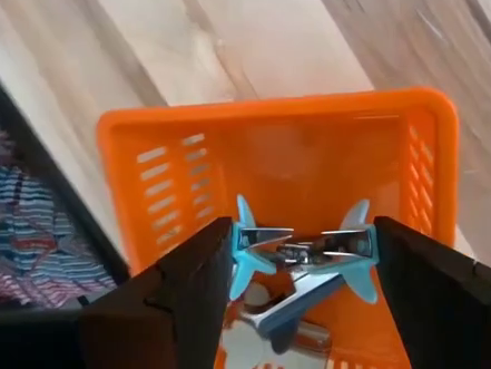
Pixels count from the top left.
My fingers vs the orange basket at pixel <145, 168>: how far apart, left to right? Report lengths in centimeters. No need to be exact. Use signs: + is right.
-6
